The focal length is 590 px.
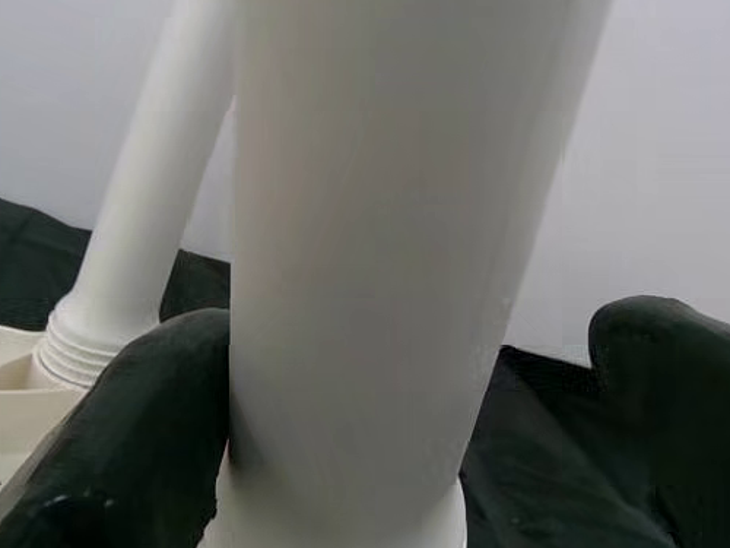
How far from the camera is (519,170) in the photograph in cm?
5.8

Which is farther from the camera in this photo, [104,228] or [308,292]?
[104,228]

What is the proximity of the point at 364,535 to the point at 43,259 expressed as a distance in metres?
0.382

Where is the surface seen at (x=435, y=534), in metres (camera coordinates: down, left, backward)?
(0.040, -0.011, -0.090)

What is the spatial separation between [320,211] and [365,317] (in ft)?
0.042

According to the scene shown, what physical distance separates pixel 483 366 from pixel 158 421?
4.0cm

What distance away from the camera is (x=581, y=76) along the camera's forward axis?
5.9 centimetres

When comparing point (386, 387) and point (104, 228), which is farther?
point (104, 228)

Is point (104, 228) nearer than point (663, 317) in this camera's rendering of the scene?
No

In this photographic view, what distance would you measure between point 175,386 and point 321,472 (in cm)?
2.1

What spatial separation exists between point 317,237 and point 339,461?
30 millimetres

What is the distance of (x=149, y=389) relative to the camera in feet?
0.234

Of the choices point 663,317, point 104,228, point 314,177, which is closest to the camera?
point 314,177

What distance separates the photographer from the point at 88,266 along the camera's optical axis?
294 mm

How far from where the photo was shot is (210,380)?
80 mm

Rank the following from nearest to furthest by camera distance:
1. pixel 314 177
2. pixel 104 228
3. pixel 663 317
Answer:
pixel 314 177 < pixel 663 317 < pixel 104 228

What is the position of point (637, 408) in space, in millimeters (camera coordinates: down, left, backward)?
(19, -39, -84)

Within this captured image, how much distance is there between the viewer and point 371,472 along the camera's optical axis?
0.077m

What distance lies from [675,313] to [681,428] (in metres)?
0.018

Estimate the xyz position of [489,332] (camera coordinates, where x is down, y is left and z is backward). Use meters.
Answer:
(0.007, -0.015, -0.072)

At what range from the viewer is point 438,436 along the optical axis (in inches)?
3.06

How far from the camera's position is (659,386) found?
7.9 cm

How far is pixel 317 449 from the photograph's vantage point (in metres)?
0.075
